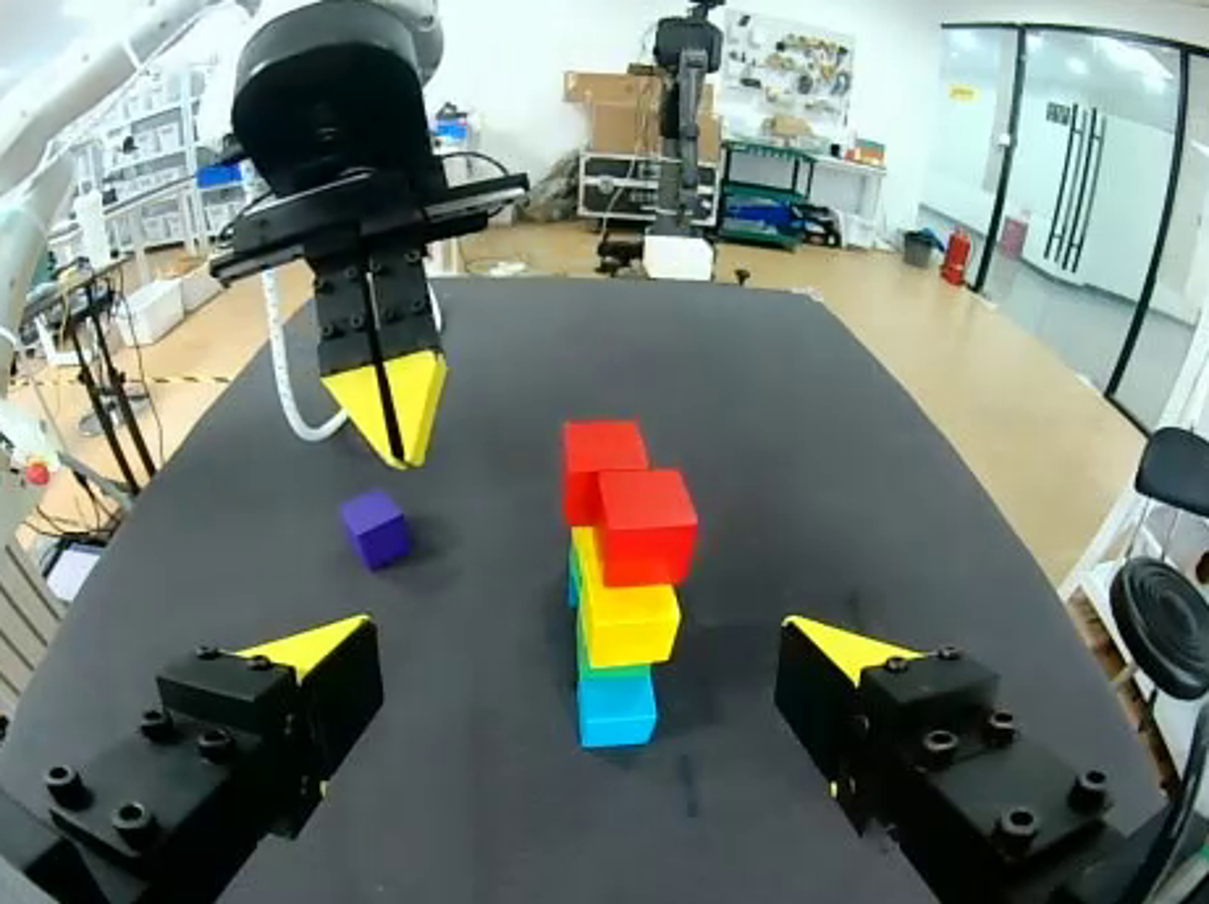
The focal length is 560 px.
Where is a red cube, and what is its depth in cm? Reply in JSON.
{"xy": [649, 522], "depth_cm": 17.9}
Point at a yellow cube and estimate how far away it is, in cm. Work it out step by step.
Pixel: (630, 622)
Endpoints: (581, 599), (672, 589)
Size in the image = √((672 − 581)² + (599 − 589)²) = 92 px
Actual size ≈ 3.2 cm
Distance from the camera = focal length × actual size ÷ size in the image = 560 × 3.2 ÷ 92 = 19.5 cm
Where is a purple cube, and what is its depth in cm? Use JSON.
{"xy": [376, 522], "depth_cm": 28.9}
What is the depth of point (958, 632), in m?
0.268
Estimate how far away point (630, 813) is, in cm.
19.3
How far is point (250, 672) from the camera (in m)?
0.063
